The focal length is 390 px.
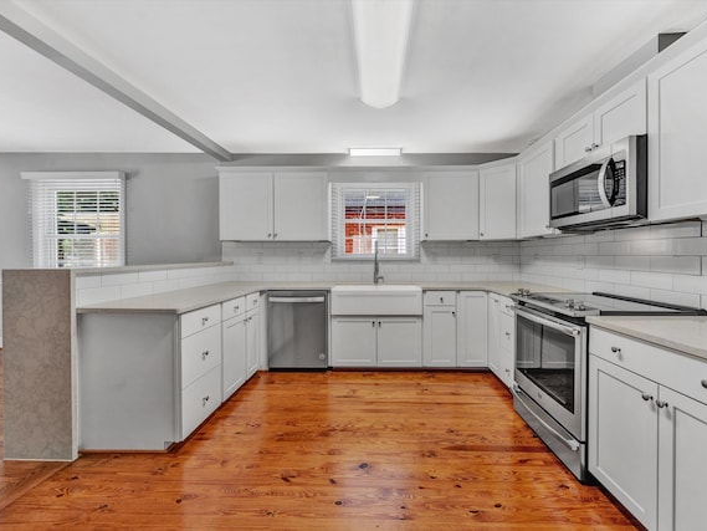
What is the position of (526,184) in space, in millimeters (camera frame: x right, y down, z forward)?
(1612, -752, 3639)

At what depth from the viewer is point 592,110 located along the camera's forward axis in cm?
245

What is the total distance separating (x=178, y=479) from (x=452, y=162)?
4041 millimetres

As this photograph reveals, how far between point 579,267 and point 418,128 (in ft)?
6.28

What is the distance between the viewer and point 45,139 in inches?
174

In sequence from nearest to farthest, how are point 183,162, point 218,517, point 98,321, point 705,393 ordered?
1. point 705,393
2. point 218,517
3. point 98,321
4. point 183,162

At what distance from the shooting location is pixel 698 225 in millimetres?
2017

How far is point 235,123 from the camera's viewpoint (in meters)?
3.67

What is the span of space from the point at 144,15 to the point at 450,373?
3.61 metres

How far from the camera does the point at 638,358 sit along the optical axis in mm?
1604

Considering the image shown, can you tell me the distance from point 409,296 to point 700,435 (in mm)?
2679

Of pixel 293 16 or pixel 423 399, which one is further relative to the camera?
pixel 423 399

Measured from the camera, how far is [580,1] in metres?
1.89

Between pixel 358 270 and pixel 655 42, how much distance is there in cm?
325

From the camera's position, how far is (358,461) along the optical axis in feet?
7.29

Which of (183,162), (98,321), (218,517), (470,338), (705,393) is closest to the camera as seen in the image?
(705,393)

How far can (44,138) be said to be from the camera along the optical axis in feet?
14.4

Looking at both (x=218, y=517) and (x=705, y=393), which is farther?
(x=218, y=517)

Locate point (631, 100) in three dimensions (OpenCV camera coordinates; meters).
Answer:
(1.47, -0.87, 2.05)

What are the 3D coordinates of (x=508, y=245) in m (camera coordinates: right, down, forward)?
(1.81, -0.23, 4.55)

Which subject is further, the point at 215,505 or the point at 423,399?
the point at 423,399

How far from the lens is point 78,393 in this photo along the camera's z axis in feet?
7.69

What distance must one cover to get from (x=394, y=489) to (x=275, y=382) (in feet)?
6.28
